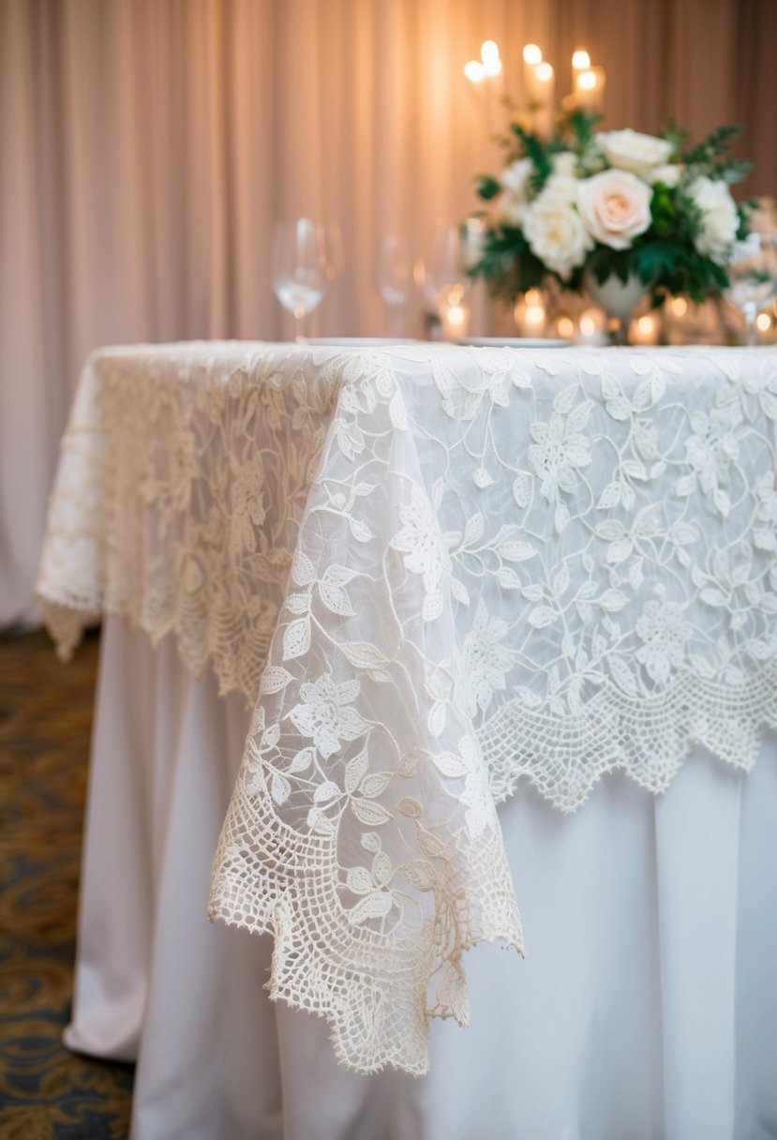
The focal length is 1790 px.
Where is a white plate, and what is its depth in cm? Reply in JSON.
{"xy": [514, 342], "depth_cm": 275.3}
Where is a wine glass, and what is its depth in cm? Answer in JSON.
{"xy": [300, 268], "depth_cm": 318.1}
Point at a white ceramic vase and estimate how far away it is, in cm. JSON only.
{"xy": [616, 299], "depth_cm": 327.2}
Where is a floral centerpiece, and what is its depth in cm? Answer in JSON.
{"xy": [612, 211], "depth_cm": 309.3}
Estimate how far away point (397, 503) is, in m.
2.234
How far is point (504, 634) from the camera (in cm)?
239.4
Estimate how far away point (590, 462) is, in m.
2.416
